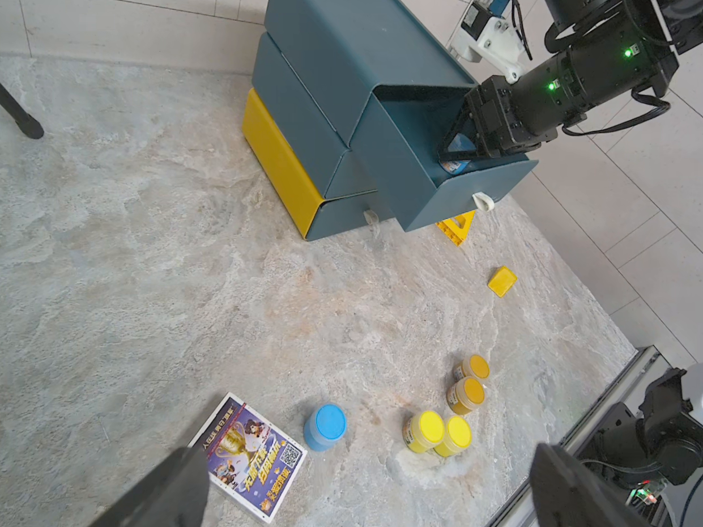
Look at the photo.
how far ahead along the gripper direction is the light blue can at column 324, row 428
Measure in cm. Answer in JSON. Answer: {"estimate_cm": 16.0}
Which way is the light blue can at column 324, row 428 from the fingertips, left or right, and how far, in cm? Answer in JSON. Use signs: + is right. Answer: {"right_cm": -4.4}
